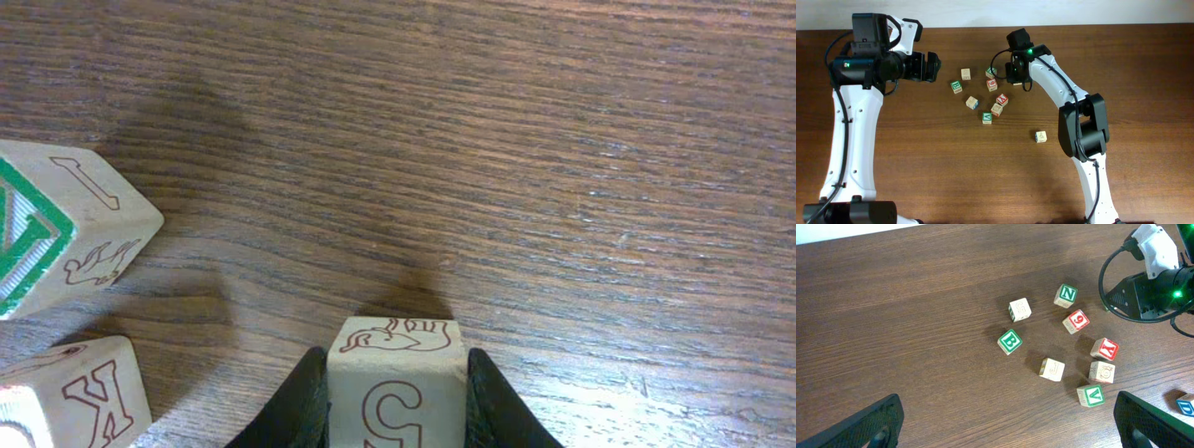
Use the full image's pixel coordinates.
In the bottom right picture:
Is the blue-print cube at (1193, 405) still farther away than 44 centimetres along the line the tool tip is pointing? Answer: no
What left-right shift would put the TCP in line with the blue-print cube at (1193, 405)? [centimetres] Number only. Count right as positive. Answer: 31.2
